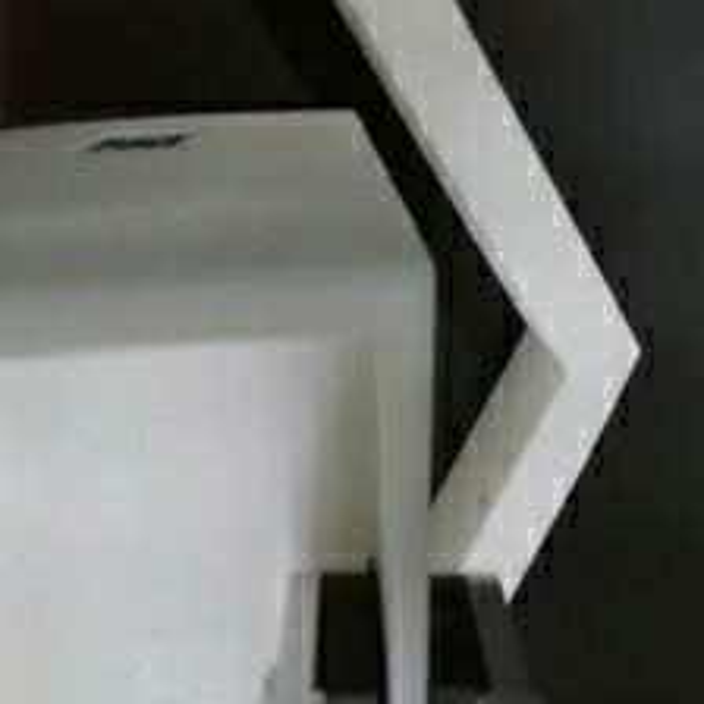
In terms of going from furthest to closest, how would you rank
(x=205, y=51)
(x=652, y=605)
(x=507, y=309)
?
(x=652, y=605)
(x=507, y=309)
(x=205, y=51)

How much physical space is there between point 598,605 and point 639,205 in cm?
9.9

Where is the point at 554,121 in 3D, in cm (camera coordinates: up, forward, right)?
(4.6, 18.0, 7.1)

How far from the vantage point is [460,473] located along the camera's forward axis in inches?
7.50

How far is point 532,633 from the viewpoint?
8.54 inches

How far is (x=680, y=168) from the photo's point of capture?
0.621 ft

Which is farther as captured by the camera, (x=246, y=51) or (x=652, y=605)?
(x=652, y=605)

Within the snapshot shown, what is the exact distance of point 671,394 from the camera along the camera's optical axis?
0.204 metres

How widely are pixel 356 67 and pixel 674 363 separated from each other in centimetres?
14.5

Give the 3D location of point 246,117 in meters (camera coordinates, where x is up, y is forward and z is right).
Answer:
(0.042, 0.161, -0.036)

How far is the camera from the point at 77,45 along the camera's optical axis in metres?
0.155

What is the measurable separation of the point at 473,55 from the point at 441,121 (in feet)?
0.044

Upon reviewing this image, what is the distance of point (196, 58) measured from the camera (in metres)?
0.160

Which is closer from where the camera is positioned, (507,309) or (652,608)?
(507,309)

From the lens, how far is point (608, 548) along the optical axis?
0.705ft

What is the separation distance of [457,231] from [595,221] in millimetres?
53

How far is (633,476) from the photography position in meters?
0.209

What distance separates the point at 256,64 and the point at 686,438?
192 millimetres

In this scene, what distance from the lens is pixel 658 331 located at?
199mm

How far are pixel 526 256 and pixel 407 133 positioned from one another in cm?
4.7

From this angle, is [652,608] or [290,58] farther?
[652,608]

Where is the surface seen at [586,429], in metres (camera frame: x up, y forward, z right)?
(-0.016, 0.173, 0.079)

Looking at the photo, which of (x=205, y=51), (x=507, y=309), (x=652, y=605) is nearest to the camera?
(x=205, y=51)
